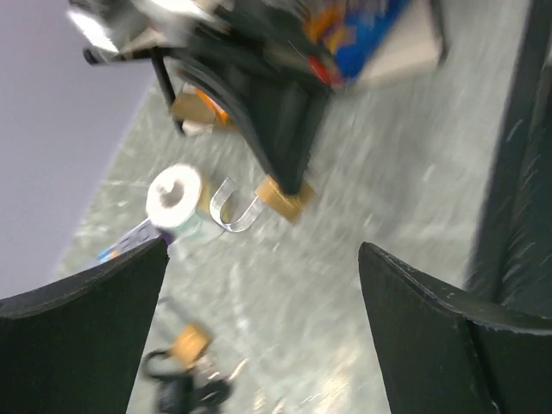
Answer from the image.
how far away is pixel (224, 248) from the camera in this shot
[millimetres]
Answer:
Roughly 549 millimetres
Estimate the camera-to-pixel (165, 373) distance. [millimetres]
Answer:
Roughly 509 millimetres
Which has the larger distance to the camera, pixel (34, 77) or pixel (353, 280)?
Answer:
Pixel (34, 77)
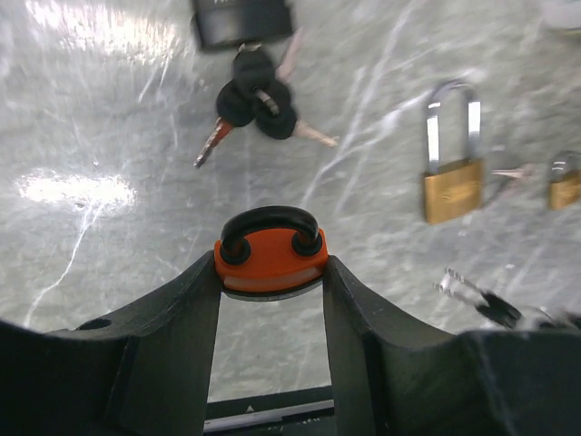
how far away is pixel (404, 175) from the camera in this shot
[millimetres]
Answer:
Roughly 295 millimetres
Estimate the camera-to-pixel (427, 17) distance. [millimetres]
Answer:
Roughly 252 millimetres
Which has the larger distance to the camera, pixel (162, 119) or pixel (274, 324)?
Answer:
Pixel (274, 324)
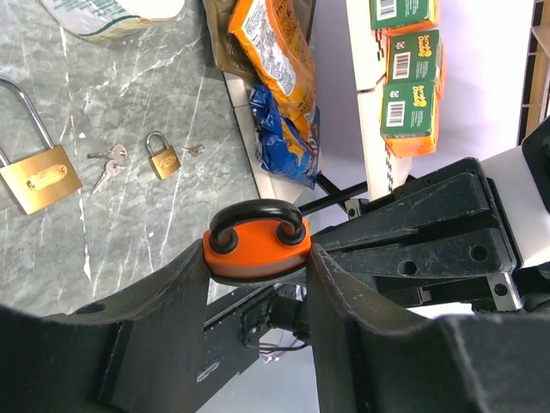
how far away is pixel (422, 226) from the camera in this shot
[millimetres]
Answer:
Roughly 174 millimetres
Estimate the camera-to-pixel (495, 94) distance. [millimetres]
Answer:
Roughly 676 millimetres
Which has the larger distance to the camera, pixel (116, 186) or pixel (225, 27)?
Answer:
Pixel (225, 27)
